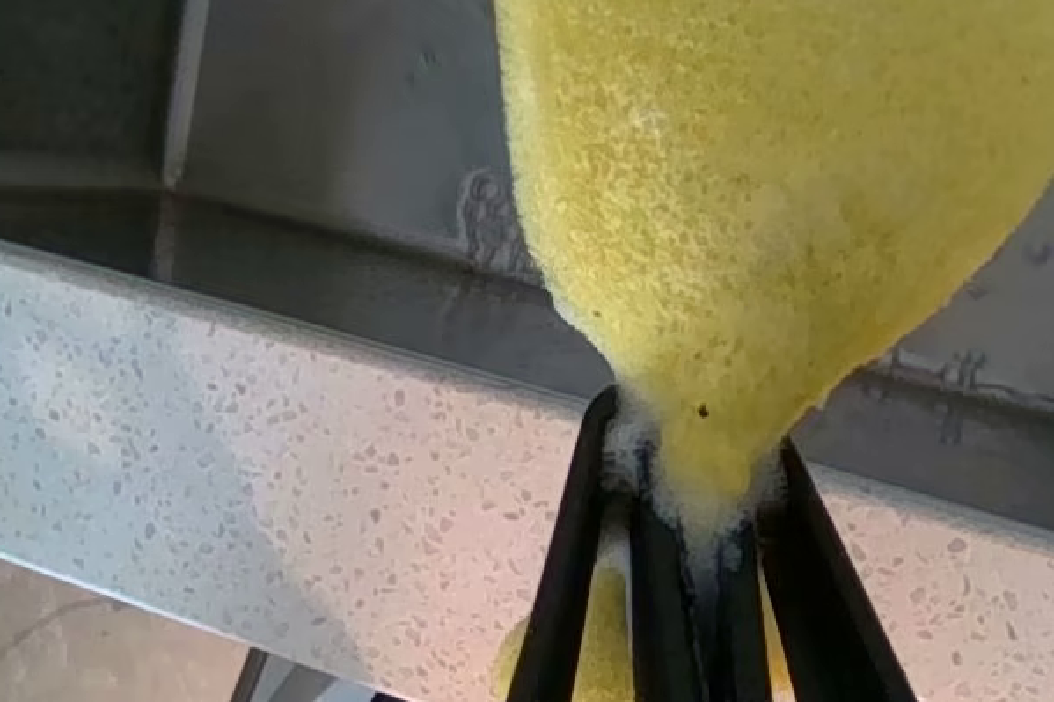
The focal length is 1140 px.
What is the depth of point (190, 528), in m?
0.364
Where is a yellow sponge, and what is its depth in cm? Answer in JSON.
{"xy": [806, 0], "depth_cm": 9.4}
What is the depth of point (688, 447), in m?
0.103
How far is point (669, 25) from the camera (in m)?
0.095
